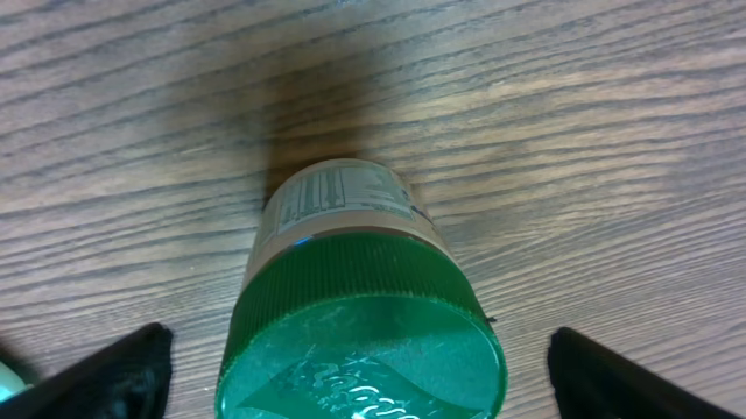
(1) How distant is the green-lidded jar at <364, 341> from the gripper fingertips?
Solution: around 2.2 centimeters
